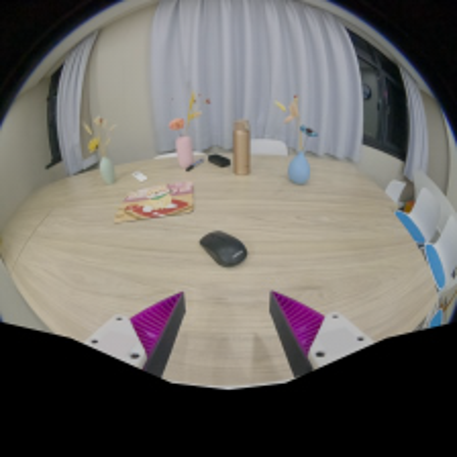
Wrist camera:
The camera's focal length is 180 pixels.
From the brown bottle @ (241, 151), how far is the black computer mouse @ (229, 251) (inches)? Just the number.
17.1
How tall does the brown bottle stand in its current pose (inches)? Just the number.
8.0
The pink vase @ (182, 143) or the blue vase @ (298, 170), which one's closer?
blue vase
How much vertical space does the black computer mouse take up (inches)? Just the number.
1.2
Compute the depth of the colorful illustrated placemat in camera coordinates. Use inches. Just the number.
21.2
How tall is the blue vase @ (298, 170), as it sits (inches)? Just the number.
4.1
